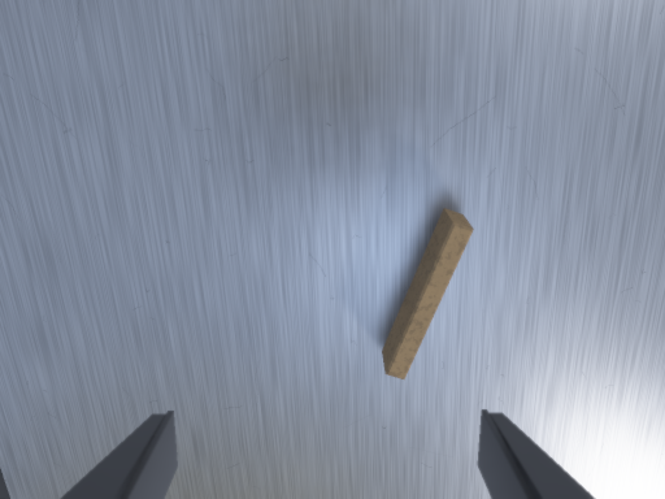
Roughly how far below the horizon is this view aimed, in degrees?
69°.
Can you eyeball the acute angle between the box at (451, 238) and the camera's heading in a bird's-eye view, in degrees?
18°.
